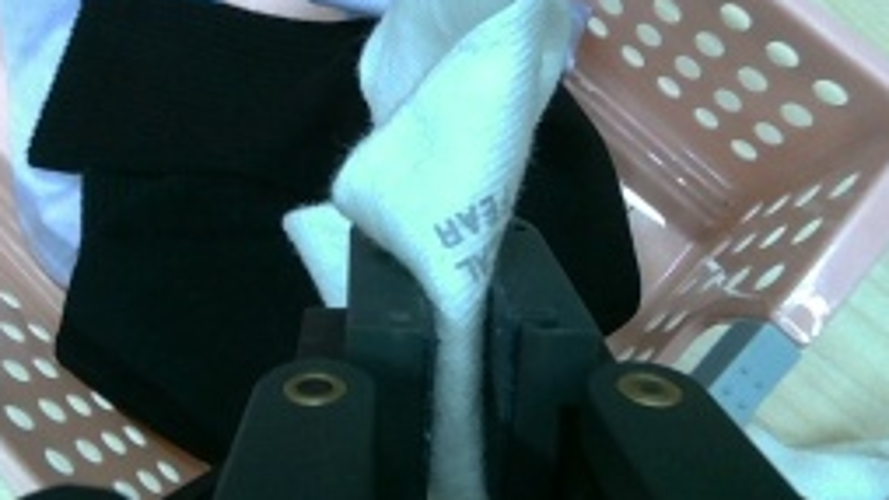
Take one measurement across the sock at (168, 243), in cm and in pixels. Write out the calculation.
Physical span ≈ 13.6 cm
Edges: (124, 406), (233, 8)
Span in the image = √((233 - 124)² + (406 - 8)²) = 413 px
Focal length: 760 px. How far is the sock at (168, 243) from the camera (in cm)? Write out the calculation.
Distance from the camera = focal length × physical span / span in the image = 760 × 13.6 / 413 = 25.0 cm
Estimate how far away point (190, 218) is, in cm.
23.2
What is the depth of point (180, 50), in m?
0.258
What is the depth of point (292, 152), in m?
0.232
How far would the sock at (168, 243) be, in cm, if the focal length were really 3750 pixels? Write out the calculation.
Distance from the camera = focal length × physical span / span in the image = 3750 × 13.6 / 413 = 123.5 cm
